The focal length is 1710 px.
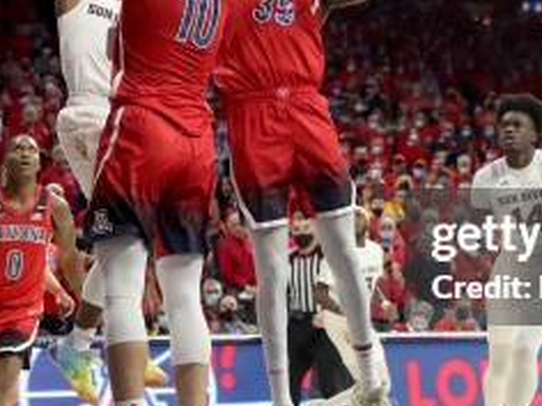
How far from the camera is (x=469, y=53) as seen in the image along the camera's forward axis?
31969 mm

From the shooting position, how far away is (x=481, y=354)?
647 inches

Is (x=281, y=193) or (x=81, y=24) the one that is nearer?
(x=281, y=193)

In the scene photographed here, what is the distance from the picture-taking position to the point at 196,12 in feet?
21.1

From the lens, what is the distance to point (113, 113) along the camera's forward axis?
653 cm

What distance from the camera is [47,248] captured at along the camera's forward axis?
430 inches

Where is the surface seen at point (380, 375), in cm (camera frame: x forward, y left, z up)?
(745, -47, -74)

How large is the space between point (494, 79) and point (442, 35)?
1551 millimetres

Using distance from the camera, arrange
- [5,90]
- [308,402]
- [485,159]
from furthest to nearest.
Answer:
[485,159], [5,90], [308,402]

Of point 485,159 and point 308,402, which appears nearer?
point 308,402

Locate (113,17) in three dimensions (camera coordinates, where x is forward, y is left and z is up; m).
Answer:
(9.05, 0.84, 0.99)

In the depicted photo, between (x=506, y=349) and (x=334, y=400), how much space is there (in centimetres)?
271

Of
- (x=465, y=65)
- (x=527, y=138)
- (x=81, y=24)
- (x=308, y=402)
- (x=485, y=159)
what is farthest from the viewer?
(x=465, y=65)

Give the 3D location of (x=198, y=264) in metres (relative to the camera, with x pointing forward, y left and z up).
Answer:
(6.60, 0.28, -0.24)

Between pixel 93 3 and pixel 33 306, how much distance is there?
2597 mm

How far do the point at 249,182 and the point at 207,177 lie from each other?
1.95 ft

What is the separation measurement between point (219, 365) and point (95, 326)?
581cm

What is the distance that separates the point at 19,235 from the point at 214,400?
4.44m

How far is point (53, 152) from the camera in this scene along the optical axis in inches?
733

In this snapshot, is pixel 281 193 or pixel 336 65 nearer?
pixel 281 193

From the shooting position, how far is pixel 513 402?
11.5 meters

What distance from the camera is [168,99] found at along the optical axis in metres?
6.50

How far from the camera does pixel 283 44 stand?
734 cm
